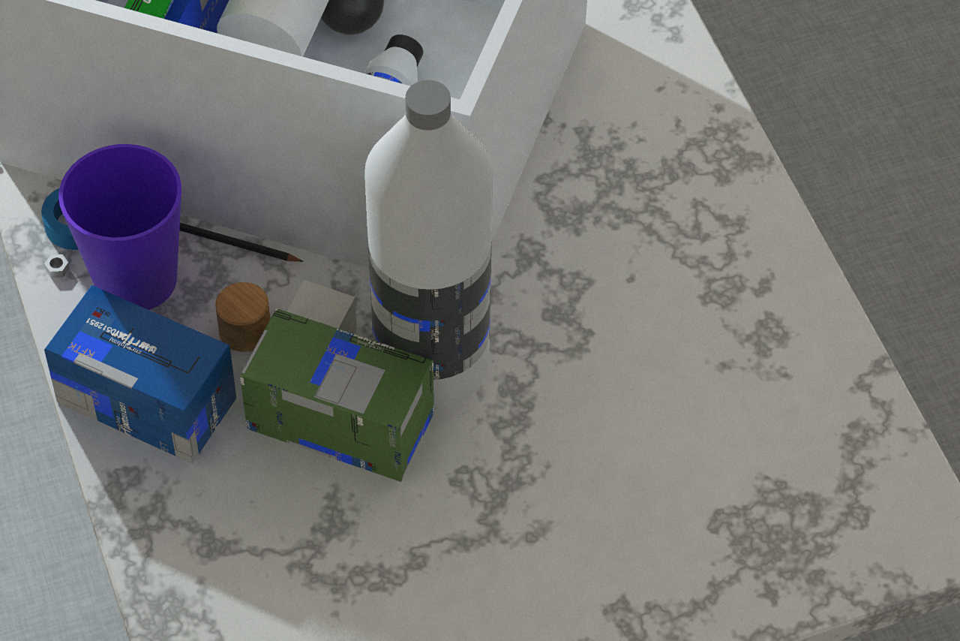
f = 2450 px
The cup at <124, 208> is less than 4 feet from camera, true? No.
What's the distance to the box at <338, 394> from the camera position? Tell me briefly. Estimated at 5.8 feet.
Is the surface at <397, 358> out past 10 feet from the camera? No.
